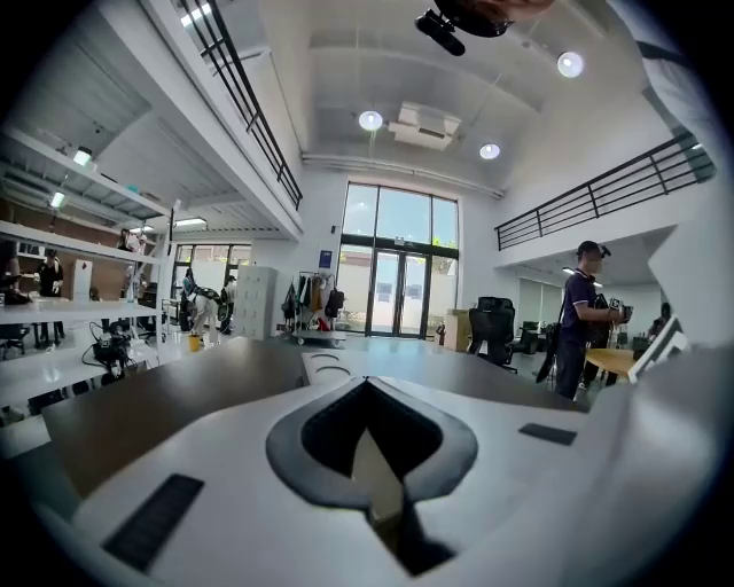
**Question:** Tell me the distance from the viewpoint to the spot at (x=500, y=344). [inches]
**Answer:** 72.2

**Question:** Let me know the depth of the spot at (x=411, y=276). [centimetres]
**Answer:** 506.1

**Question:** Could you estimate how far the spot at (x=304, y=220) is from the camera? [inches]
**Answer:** 177.7

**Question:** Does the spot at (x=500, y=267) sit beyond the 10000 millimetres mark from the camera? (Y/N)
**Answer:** N

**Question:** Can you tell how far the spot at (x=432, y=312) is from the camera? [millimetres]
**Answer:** 5052

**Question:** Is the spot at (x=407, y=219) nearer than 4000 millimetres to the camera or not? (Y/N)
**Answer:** N

